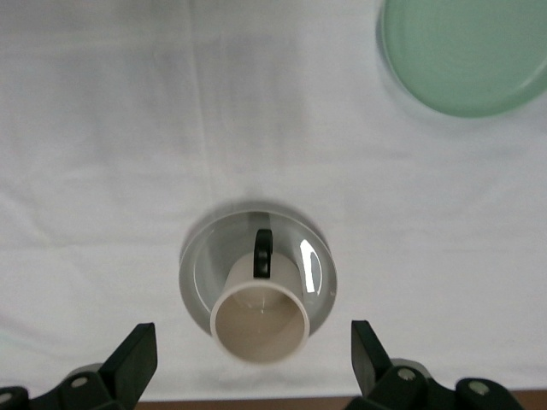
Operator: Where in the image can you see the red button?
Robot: not in the image
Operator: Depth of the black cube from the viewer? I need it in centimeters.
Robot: not in view
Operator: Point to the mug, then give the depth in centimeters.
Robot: (258,323), 37.4 cm
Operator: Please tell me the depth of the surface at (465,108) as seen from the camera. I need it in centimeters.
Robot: 32.4
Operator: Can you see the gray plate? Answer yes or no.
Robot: yes
